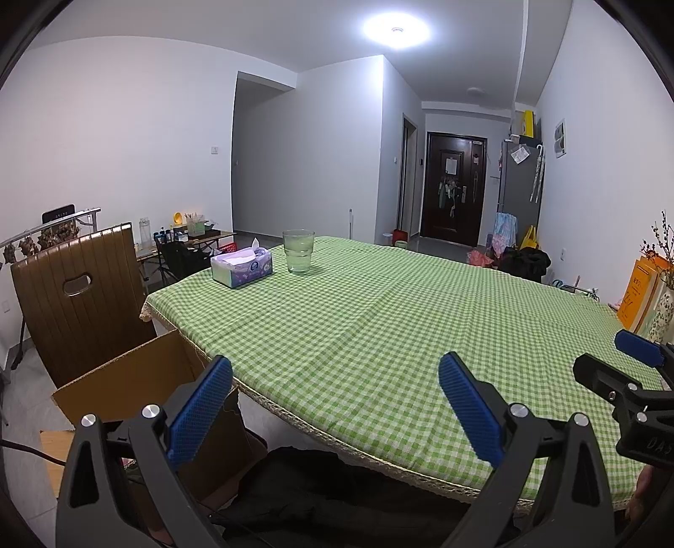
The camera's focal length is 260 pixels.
Q1. Measure the straight-line distance from the green checked cloth seen at (378, 329) to the spot at (378, 504). Use feet. Round it. Reply in plain English.
A1. From the green checked cloth seen at (378, 329) to the spot at (378, 504) it is 1 foot.

Q2. Which of these is closer to the viewer: the green checked cloth seen at (378, 329) or the purple tissue box seen at (242, 268)? Reply in plain English.
A2. Between the green checked cloth seen at (378, 329) and the purple tissue box seen at (242, 268), the one that comes first in depth is the green checked cloth.

Q3. What is the distance between the camera and the open cardboard box seen at (139, 379), in feet? Round it. Reply in plain English.
A3. The image puts the open cardboard box seen at (139, 379) at a depth of 1 foot.

Q4. Which is the closer of the two, the spot at (241, 207) or the spot at (378, 504)? Reply in plain English.
A4. Between the spot at (241, 207) and the spot at (378, 504), the one more in the foreground is the spot at (378, 504).

Q5. Is it more than 4 feet from the camera to the spot at (487, 99)? Write 1 for yes and 0 for no.
A5. 1

Q6. Range to the spot at (297, 129), in feet? Round it. Reply in plain English.
A6. In camera coordinates, the spot at (297, 129) has a depth of 10 feet.

Q7. Depth comparison between the spot at (336, 180) and the spot at (195, 222): which is farther? Reply in plain English.
A7. Seen from the camera, of the spot at (336, 180) and the spot at (195, 222) the further one is the spot at (336, 180).

